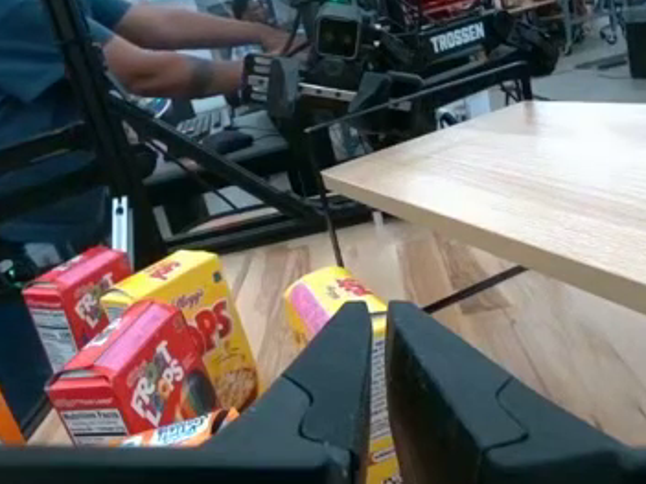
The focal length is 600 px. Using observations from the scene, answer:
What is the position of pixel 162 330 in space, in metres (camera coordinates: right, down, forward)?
(-0.090, 0.050, 0.337)

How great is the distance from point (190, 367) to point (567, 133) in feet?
0.936

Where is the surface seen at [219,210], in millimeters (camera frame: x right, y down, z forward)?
(-165, -51, 954)

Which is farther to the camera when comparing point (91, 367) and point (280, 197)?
point (280, 197)

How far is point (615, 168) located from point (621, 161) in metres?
0.011

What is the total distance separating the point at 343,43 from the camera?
0.627 meters

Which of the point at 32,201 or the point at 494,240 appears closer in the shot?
the point at 494,240

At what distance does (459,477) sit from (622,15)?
4.160 m

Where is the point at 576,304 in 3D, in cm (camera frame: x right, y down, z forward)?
(18.6, 4.6, 43.7)

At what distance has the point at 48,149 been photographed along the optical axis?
29.09 inches

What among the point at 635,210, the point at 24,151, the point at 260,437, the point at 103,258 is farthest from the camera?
the point at 24,151

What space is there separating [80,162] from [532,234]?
0.680 meters

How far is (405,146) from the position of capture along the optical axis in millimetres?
469

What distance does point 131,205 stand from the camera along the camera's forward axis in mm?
751

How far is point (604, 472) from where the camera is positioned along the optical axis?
0.040 meters

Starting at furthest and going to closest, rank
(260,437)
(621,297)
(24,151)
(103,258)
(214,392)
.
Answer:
(24,151), (103,258), (214,392), (621,297), (260,437)

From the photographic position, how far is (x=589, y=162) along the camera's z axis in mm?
330

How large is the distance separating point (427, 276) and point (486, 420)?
49.7cm

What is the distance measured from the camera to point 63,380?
0.974 feet

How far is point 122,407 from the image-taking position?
0.294m

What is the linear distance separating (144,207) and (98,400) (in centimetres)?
50.2

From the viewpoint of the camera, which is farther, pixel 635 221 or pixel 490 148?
pixel 490 148

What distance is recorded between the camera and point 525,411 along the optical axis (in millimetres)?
66
